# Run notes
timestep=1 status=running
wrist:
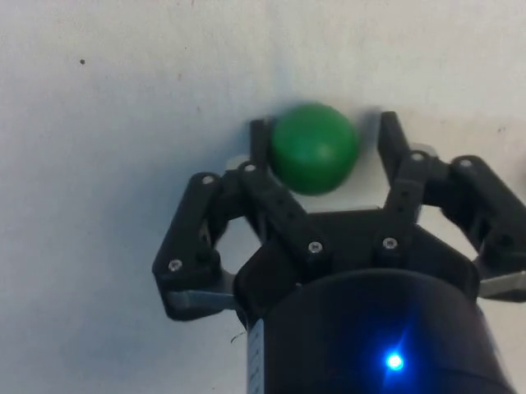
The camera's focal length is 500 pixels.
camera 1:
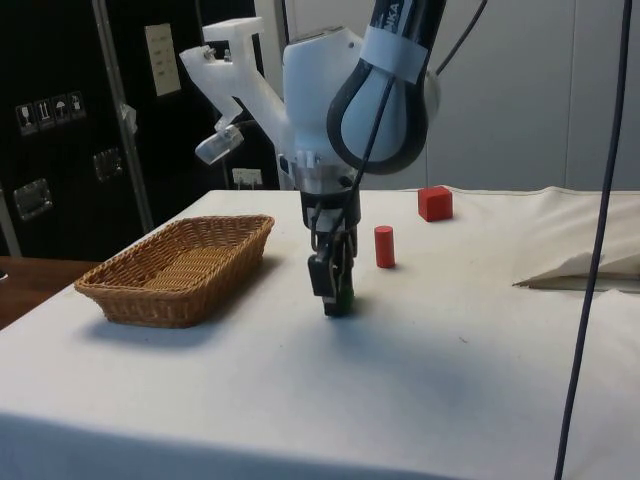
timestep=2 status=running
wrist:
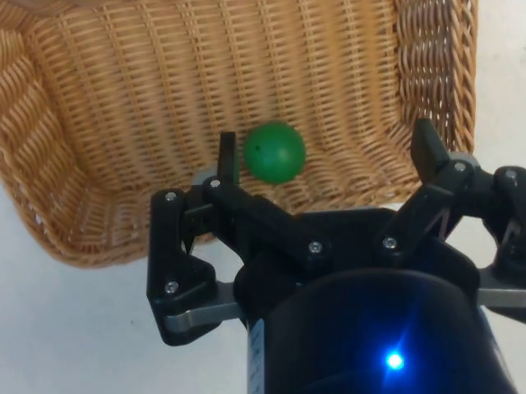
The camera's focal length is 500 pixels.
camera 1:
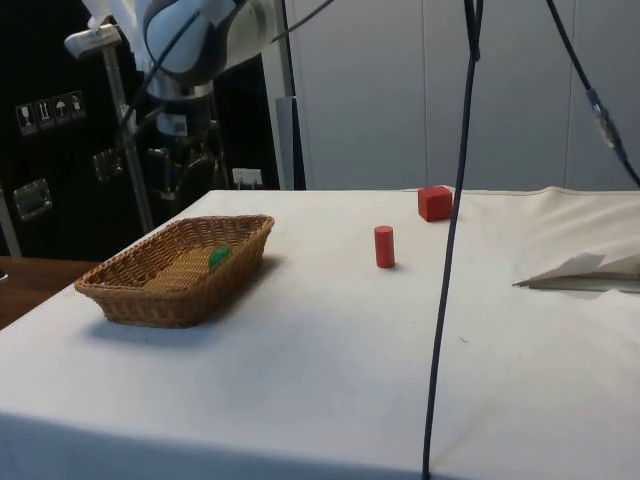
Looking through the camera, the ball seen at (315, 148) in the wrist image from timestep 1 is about 22.8 centimeters away.
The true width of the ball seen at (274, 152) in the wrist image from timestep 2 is 4.4 centimeters.
